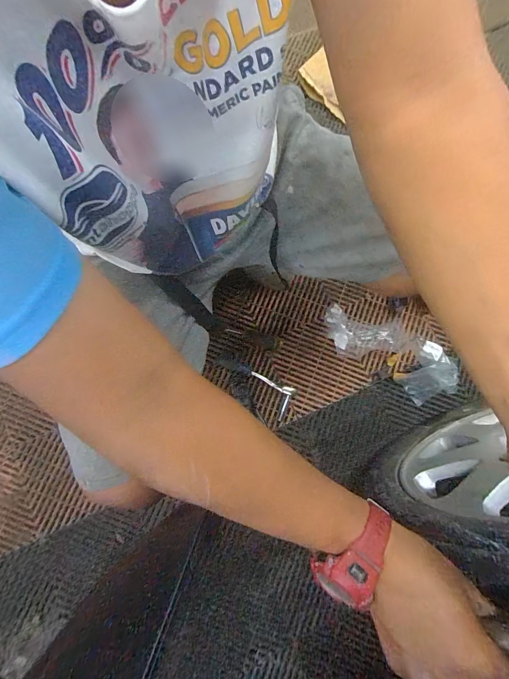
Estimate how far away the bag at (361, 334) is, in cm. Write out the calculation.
Edge pixels: (324, 321), (409, 347)
Actual size ≈ 21.7 cm
Size in the image = √((409 - 324)² + (347 - 321)²) = 89 px
Focal length ≈ 310 px
Depth = focal length · actual size / size in the image = 310 · 21.7 / 89 = 75.6 cm
